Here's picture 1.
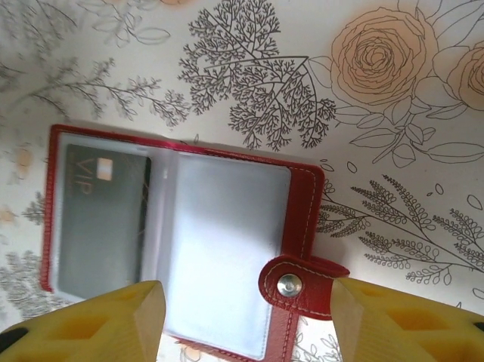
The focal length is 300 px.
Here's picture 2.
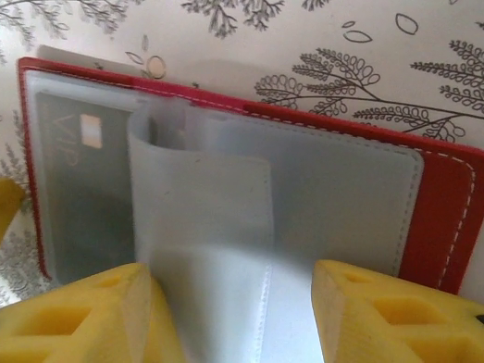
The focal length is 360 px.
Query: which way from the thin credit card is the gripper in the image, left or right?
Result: Right.
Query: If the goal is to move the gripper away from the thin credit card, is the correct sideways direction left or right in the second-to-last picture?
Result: Right.
